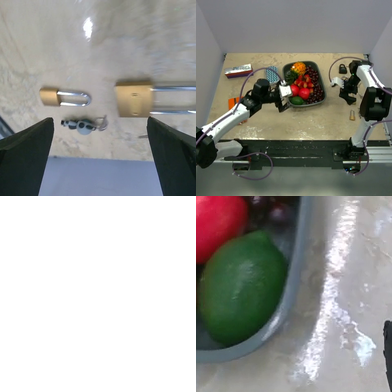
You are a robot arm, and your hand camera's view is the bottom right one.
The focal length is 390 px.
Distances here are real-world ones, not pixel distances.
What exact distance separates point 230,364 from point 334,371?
0.280 feet

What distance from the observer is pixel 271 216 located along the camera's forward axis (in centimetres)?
32.4

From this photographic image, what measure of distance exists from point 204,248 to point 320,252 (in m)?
0.099

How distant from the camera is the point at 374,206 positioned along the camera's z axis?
338mm

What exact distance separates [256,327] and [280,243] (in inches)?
3.44

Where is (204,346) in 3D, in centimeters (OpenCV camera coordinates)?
(-7.2, 4.2, 31.9)

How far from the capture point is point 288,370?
319mm

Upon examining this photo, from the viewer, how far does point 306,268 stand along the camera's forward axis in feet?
1.101

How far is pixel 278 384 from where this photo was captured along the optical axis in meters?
0.318

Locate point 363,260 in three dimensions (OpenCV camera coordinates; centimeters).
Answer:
(5.8, -2.8, 32.9)

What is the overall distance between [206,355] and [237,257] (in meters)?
0.070

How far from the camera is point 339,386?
30.9 cm

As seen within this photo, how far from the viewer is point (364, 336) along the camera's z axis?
31.5cm

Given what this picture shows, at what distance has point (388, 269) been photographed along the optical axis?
0.323 m

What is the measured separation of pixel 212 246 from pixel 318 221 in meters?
0.100

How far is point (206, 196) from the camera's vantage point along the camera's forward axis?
0.939ft

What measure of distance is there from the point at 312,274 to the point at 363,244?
51mm

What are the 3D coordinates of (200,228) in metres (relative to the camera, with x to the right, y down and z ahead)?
(-0.070, -0.049, 0.288)
